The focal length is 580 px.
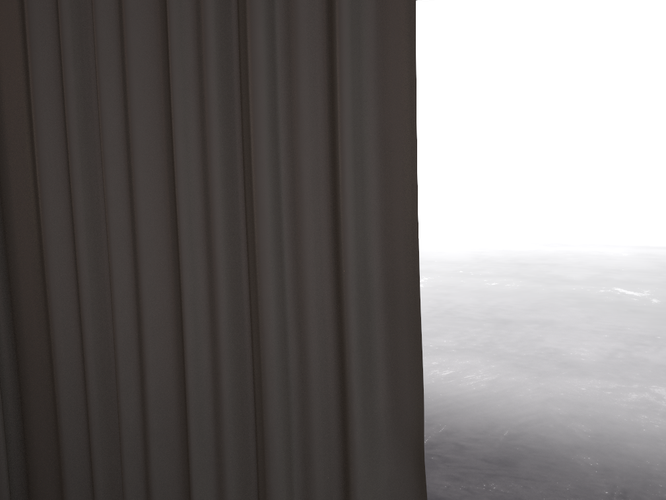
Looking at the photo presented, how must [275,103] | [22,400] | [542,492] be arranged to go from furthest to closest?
[542,492], [22,400], [275,103]

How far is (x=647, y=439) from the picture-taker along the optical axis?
2.16 meters

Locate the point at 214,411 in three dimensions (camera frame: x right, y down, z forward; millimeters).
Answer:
(-154, 210, 773)

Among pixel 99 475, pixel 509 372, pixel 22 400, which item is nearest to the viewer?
pixel 99 475

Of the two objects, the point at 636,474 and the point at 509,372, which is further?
the point at 509,372

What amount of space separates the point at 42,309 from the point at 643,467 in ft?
6.34

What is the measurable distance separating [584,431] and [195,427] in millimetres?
1895

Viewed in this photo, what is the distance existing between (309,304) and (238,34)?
332 millimetres

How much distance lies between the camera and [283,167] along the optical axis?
0.69 meters

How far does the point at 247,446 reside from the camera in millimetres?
784

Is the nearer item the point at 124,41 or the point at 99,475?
the point at 124,41

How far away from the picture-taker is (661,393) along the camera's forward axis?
256cm

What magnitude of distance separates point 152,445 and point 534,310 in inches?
139

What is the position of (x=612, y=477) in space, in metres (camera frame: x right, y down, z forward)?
(0.90, 0.73, 1.92)

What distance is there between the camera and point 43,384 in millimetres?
891

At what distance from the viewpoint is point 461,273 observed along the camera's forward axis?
5.25 metres

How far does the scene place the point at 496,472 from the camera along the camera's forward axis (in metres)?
1.96

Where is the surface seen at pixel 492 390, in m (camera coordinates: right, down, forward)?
(0.71, 0.62, 2.63)

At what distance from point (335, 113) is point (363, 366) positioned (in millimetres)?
285

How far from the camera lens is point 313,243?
2.26ft

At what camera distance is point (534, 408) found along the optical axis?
2.44m

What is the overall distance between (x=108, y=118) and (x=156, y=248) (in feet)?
0.59

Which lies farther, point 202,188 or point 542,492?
point 542,492
